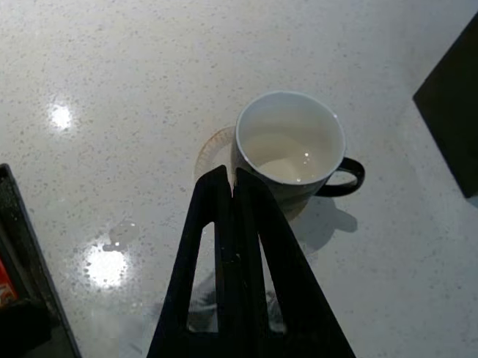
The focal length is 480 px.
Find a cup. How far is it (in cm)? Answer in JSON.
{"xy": [288, 147], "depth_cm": 42.5}
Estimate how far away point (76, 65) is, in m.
0.53
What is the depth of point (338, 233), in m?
0.47
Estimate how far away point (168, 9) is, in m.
0.57
